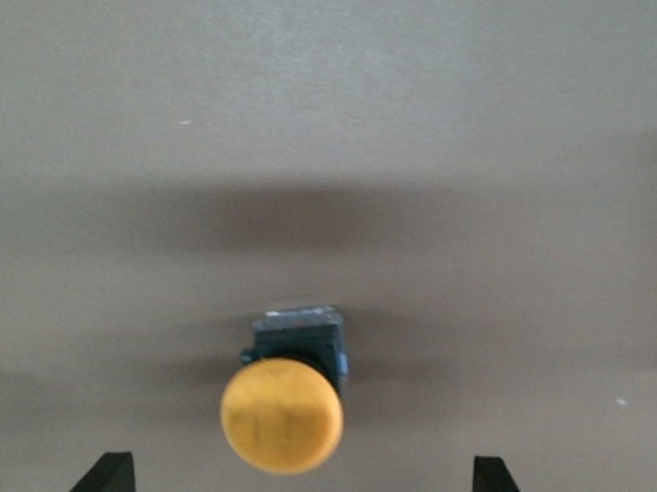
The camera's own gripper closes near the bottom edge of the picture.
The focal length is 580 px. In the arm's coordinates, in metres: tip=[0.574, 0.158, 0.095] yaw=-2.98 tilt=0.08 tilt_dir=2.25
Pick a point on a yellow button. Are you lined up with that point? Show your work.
Yellow button: at (281, 412)
Where the gripper would land: (310, 437)
Gap right in the picture ~ -0.009 m
Gap up in the picture ~ 0.009 m
Picture right, in the arm's axes = (cos(yaw), sin(yaw)) = (cos(-2.98), sin(-2.98)) = (-0.987, -0.161)
Picture up, in the arm's axes = (-sin(yaw), cos(yaw)) = (0.161, -0.987)
Move = gap right * picture right + gap up * picture up = -0.009 * (-0.987, -0.161) + 0.009 * (0.161, -0.987) = (0.010, -0.007) m
Target = tip + move = (0.574, 0.158) + (0.010, -0.007) = (0.584, 0.151) m
Distance to move = sqrt(0.010**2 + (-0.007)**2) = 0.012 m
Lined up (within 0.02 m)? 0.012 < 0.02, so yes
